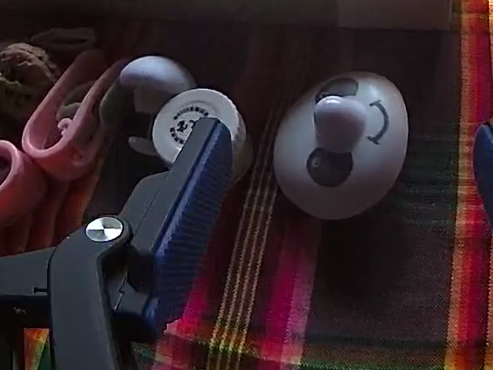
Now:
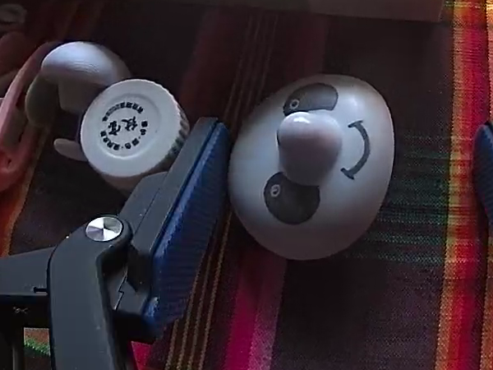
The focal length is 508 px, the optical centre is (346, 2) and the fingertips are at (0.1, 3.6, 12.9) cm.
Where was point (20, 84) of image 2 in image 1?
[96, 91]
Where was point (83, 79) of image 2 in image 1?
[156, 87]
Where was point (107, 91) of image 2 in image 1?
[176, 97]
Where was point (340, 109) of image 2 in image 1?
[363, 95]
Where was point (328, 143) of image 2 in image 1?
[355, 119]
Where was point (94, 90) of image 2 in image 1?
[166, 96]
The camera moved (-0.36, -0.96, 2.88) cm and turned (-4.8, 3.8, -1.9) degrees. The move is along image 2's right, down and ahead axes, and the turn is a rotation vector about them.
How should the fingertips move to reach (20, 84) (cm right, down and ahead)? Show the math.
In image 1: (96, 91)
Lens distortion: too large to triangulate
Depth ≈ 11.6 cm
Right of the camera ≈ -8.9 cm
Down from the camera ≈ 2.2 cm
Offset = (right, down, depth) - fingertips = (-8.9, 2.2, 11.6) - (0.1, 3.6, 12.9) = (-9.0, -1.4, -1.3) cm
Would the fingertips close on that exact spot? no
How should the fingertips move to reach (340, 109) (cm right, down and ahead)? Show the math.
In image 1: (363, 95)
Lens distortion: small
With the camera's turn undone = (363, 95) rotated by (4.8, -3.8, 1.9) degrees = (327, 52)
Shift in y = 52 - 109 = -57 px
Pixels from centre = 52 - 2 = 50 px
Depth = (focal length · move down - pixels from centre · move ahead) / shift = (508 · (-0.96) - 50 · 2.88) / (-57) = (-487.68 - 144) / (-57) = -631.68 / (-57) = 11.1 cm
Right of the camera = (x - centre x) · depth / focal length = (340 - 346) · 11.1 / 508 = -0.1 cm
Down from the camera = (y - centre y) · depth / focal length = (109 - 2) · 11.1 / 508 = 2.3 cm
Offset = (right, down, depth) - fingertips = (-0.1, 2.3, 11.1) - (0.1, 3.6, 12.9) = (-0.2, -1.3, -1.8) cm
Would the fingertips close on that exact spot? maybe
